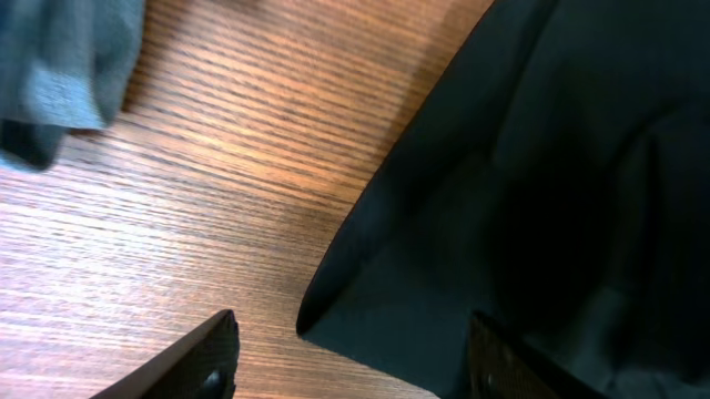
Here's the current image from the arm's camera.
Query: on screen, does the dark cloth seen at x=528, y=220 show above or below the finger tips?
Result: above
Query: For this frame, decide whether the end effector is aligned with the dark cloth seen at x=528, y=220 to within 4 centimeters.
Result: no
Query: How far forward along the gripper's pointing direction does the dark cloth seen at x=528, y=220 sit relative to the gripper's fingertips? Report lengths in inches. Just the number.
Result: 1.9
